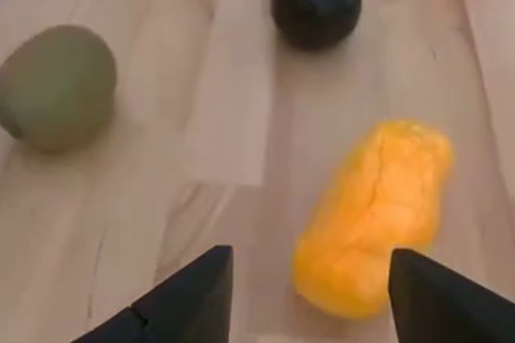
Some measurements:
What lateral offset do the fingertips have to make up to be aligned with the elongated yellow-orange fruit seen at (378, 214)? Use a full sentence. Compared with the fingertips, the elongated yellow-orange fruit seen at (378, 214) sits off to the side by 3.2 cm right.
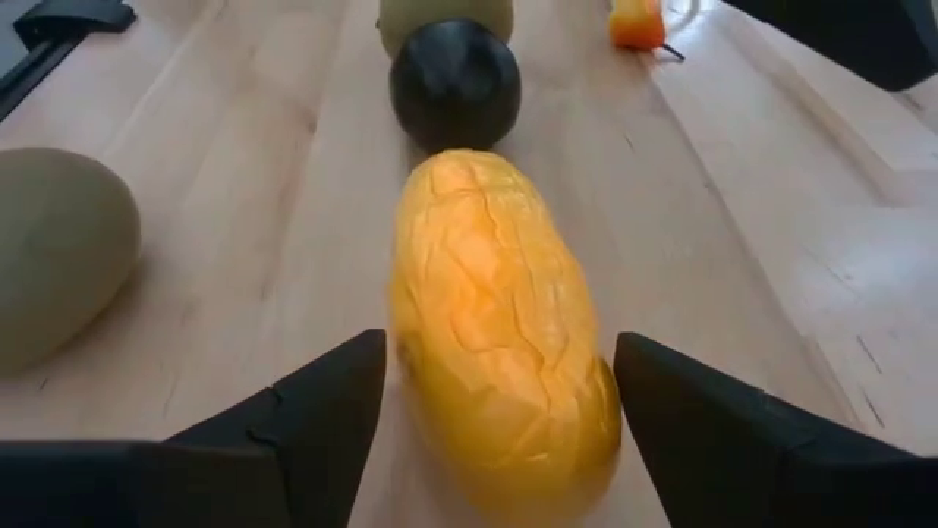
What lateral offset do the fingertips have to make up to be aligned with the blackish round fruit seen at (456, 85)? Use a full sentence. Compared with the fingertips, the blackish round fruit seen at (456, 85) sits off to the side by 1.5 cm left.
